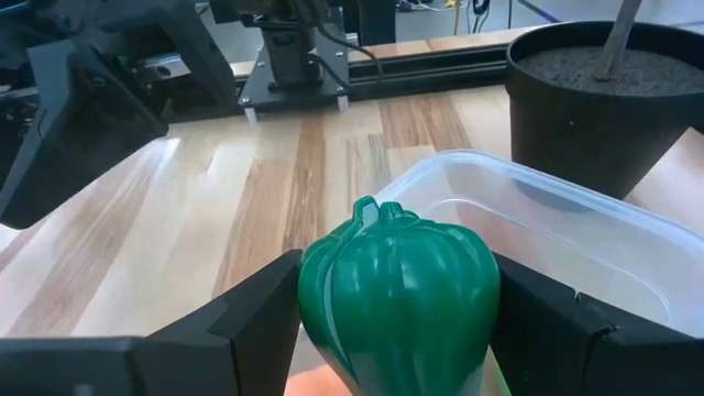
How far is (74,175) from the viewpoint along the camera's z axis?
0.517 ft

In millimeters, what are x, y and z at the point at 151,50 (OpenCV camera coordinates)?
(-93, -69, 165)

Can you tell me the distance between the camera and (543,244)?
0.174m

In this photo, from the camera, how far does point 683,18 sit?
8.123ft

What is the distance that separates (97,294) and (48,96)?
0.158 m

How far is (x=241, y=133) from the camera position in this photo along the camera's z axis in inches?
15.42

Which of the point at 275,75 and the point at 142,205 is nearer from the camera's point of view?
the point at 142,205

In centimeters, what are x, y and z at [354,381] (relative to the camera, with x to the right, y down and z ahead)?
(0.0, 4.1, 8.2)

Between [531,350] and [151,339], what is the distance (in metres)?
0.072

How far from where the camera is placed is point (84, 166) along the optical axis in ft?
0.526

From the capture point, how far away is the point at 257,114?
0.417 meters

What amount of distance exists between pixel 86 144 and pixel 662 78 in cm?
31.2

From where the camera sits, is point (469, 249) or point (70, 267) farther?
point (70, 267)

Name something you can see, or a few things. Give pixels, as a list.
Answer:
- black pot (611,94)

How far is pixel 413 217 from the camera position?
0.095 meters

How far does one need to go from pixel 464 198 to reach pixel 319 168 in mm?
168

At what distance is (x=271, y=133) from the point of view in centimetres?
38.4

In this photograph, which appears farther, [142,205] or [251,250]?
[142,205]
